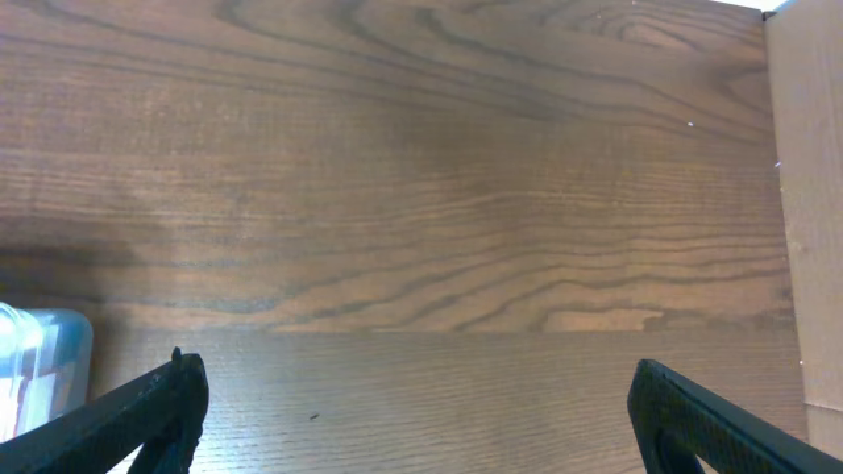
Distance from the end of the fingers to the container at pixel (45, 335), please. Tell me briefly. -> 261 mm, roughly.
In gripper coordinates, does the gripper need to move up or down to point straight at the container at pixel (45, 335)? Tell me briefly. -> You'd move down.
